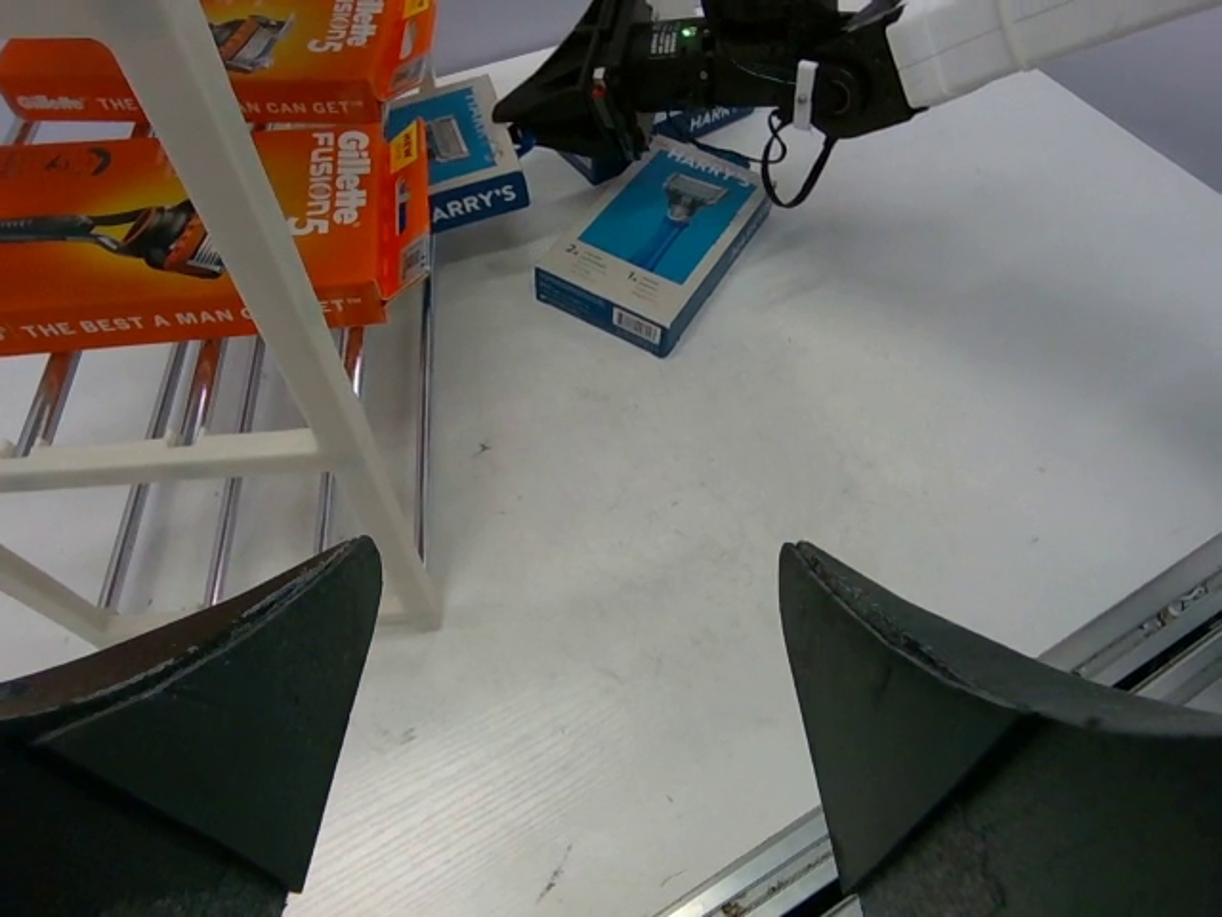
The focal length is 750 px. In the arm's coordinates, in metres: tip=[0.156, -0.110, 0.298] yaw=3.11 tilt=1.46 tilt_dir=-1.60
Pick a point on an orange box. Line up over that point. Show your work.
Orange box: at (308, 62)
Spot straight below the gripper: (576, 797)
Offset right in the picture ≈ -0.143 m
Offset up in the picture ≈ 0.292 m
Picture right, in the arm's axes = (cos(yaw), sin(yaw)) = (cos(3.11), sin(3.11)) = (-1.000, 0.032)
Picture up, in the arm's axes = (-sin(yaw), cos(yaw)) = (-0.032, -1.000)
Move = offset right · picture right + offset up · picture up = -0.143 · (-1.000, 0.032) + 0.292 · (-0.032, -1.000) = (0.134, -0.297) m
New position = tip + move = (0.156, -0.110) + (0.134, -0.297) = (0.290, -0.407) m
Length of the move = √(0.134² + (-0.297)²) = 0.326 m
Lined up already (within 0.02 m)? 0.326 ≥ 0.02, so no
